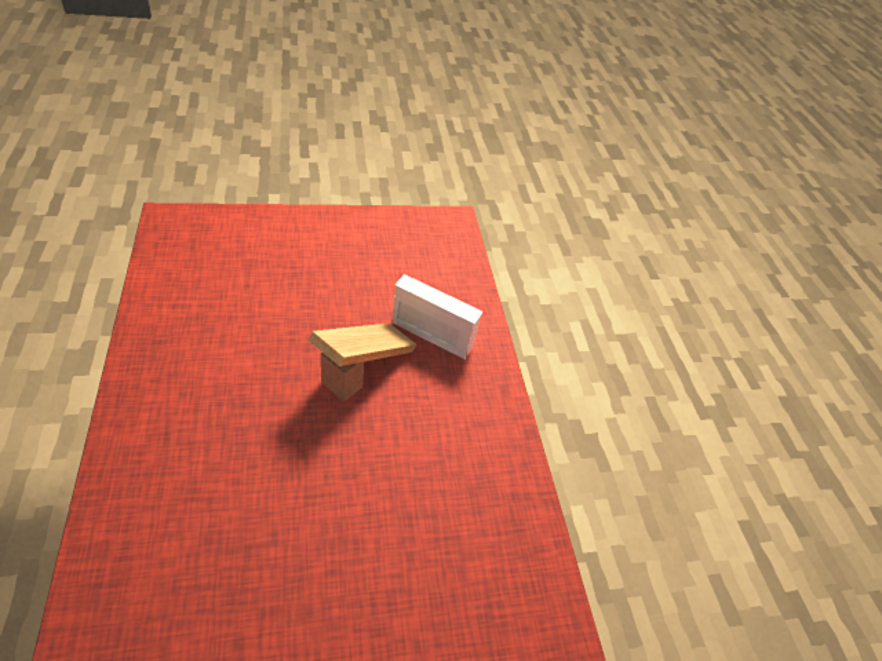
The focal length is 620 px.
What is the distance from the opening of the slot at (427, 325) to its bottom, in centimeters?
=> 0.6 centimeters
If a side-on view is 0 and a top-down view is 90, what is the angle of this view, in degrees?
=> 48°
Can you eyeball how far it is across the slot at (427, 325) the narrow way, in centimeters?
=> 4.1 centimeters
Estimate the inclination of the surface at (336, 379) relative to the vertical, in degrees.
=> 0°
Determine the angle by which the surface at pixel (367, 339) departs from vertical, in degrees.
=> 56°
